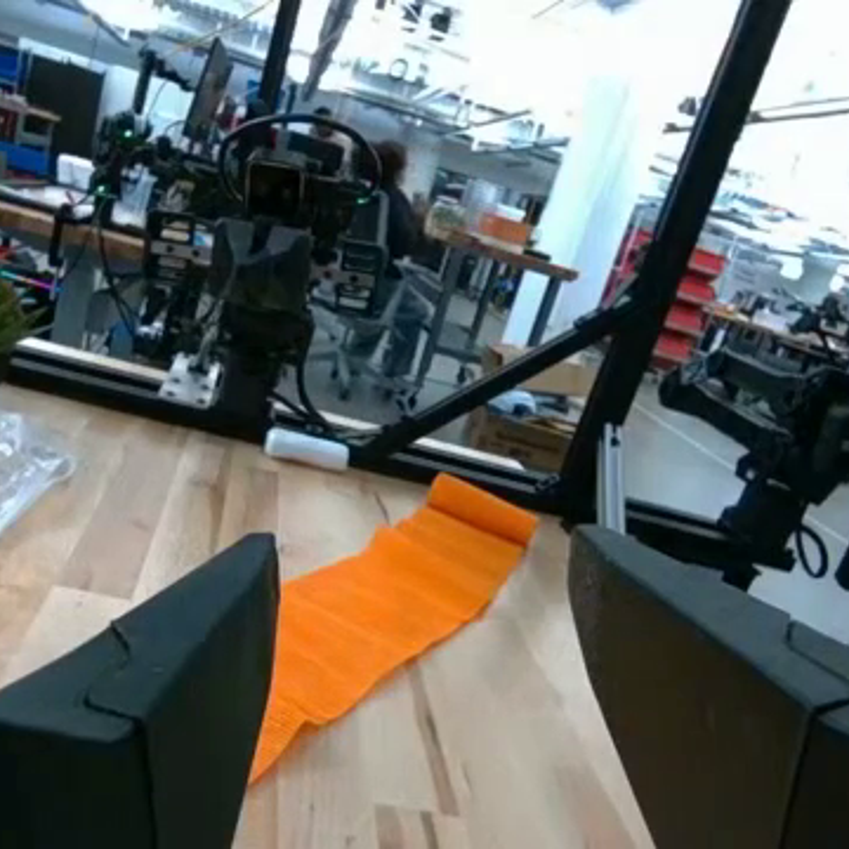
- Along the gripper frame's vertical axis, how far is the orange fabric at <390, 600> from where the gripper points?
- 0.238 m down
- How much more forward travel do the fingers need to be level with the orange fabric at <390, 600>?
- 0.367 m
